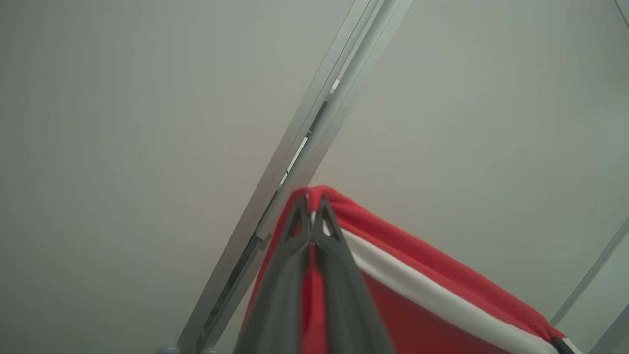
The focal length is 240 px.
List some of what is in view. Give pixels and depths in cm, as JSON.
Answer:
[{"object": "plain wall", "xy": [122, 122], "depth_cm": 28.4}]

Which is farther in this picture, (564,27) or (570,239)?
(570,239)

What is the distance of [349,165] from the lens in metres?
0.401

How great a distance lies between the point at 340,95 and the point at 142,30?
25.5cm

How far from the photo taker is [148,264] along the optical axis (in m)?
0.348

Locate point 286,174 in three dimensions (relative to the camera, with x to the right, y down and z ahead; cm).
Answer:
(-4.6, -2.0, 37.7)

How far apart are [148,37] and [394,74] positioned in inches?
12.95

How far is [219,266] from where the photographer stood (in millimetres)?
389

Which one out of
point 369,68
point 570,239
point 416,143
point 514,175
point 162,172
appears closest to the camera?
point 162,172

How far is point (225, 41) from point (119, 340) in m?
0.485

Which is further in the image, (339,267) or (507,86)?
(507,86)

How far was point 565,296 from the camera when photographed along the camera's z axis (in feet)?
2.406

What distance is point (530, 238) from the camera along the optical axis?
23.14 inches

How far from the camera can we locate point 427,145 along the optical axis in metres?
0.427

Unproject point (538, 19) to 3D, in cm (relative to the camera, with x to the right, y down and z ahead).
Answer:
(39.7, -29.9, 40.4)

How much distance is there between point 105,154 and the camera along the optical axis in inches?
11.36

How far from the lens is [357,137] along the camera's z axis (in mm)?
389

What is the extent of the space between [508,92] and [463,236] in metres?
0.299
